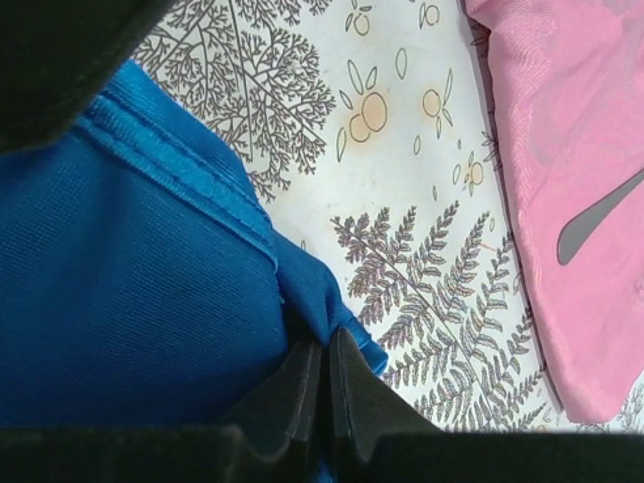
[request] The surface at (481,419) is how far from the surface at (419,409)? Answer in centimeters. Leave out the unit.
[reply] 4.1
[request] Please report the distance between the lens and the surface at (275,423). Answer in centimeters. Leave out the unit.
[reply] 7.8
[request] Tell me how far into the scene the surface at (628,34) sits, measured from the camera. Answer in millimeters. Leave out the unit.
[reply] 209
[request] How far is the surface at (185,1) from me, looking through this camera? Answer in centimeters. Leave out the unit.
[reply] 12.2
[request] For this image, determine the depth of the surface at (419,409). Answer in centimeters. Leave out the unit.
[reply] 19.0
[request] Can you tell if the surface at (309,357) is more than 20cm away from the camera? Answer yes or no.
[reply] no
